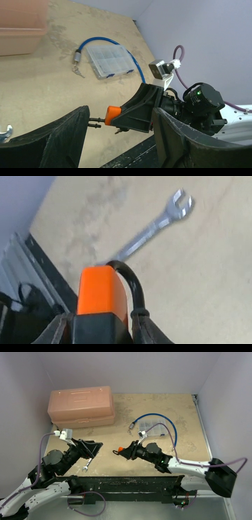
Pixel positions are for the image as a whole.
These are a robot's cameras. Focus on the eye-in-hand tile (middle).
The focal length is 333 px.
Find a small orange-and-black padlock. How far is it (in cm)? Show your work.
Location: (101, 293)
Edges: (71, 335), (131, 335)
Span in the image = 131 − 71 = 60 px
Physical span ≈ 2.2 cm
Distance = focal length × physical span / span in the image = 333 × 2.2 / 60 = 12.2 cm
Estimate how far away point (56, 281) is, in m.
0.513
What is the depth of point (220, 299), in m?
0.290
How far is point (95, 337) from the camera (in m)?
0.110
